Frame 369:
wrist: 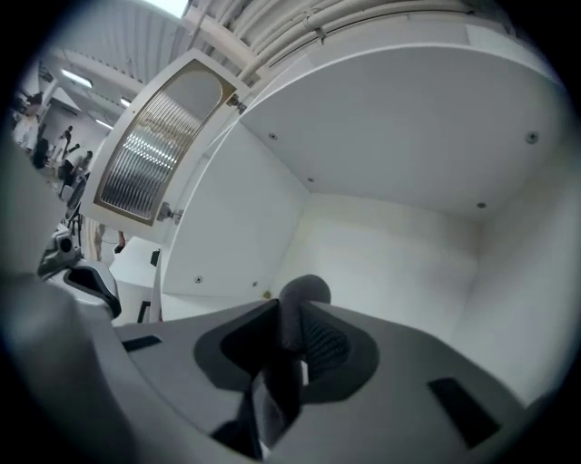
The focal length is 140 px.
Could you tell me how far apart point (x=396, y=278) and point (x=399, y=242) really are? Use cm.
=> 6.3cm
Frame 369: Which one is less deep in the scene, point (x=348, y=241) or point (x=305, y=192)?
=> point (x=348, y=241)
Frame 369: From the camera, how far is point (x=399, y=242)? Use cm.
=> 20.6cm
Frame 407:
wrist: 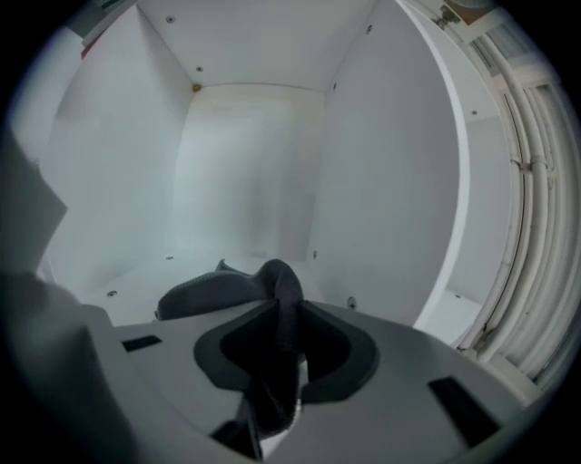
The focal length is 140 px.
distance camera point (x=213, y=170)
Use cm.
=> 23.7cm
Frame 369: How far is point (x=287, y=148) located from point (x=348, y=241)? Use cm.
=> 21.0cm
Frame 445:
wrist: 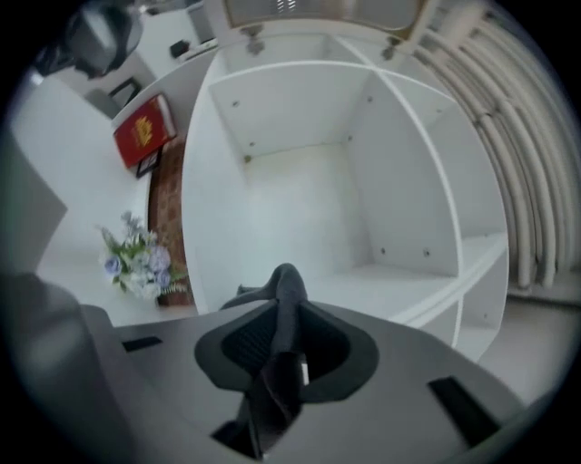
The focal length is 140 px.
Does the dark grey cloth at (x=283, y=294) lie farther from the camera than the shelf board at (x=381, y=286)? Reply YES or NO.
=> NO
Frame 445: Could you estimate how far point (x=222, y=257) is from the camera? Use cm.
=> 18.8cm
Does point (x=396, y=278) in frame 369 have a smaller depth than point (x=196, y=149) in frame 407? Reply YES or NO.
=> YES
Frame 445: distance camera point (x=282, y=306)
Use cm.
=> 10.7cm
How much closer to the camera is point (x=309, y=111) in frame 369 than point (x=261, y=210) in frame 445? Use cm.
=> 24.7cm
